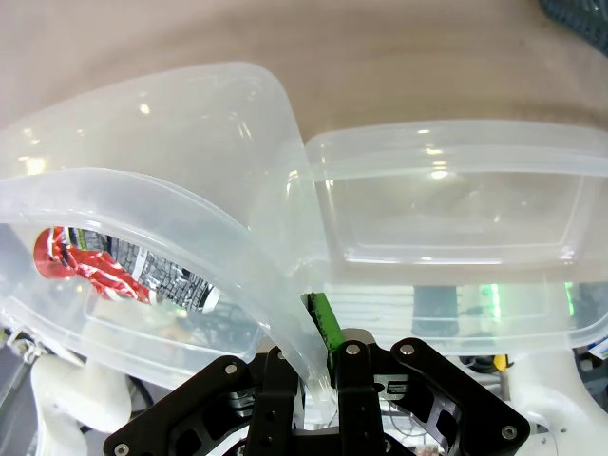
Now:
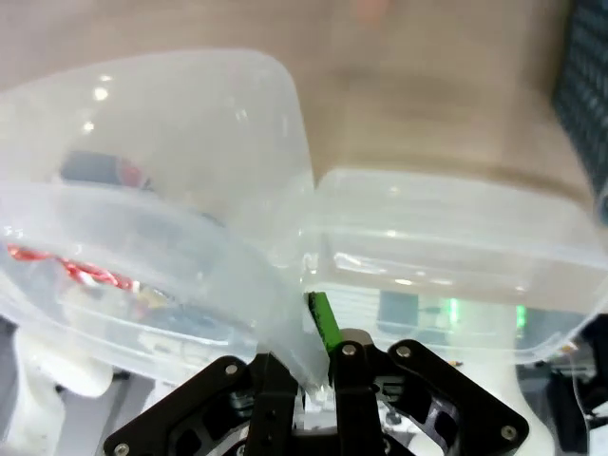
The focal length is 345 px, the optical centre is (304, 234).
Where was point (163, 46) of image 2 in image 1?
[125, 38]
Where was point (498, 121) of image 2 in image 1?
[487, 39]
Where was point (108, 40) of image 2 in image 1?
[77, 46]
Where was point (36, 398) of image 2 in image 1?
[55, 435]
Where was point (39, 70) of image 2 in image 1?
[24, 92]
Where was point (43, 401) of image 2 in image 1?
[63, 437]
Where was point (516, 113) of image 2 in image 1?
[505, 26]
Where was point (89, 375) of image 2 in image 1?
[104, 407]
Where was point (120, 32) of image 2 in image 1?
[86, 36]
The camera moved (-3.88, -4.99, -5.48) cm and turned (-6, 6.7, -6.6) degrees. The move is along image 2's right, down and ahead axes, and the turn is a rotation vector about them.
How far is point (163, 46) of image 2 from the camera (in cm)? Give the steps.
Match in image 1: (125, 38)
Lens distortion: too large to triangulate
Depth: about 26.2 cm
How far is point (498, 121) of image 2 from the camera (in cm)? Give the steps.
Match in image 1: (487, 39)
Lens distortion: too large to triangulate
Depth: about 25.1 cm
